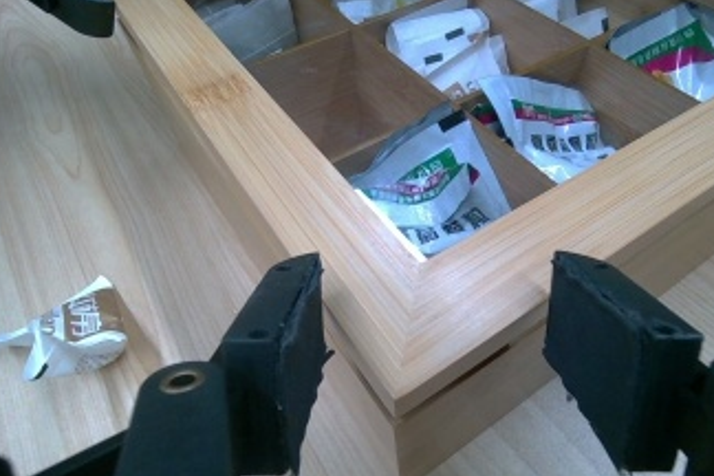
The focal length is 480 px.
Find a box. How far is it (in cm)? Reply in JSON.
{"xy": [287, 120], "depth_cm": 14.3}
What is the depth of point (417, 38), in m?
0.213
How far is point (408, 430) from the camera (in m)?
0.106
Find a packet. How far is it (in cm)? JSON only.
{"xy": [73, 338], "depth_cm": 17.6}
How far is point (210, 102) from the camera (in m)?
0.152
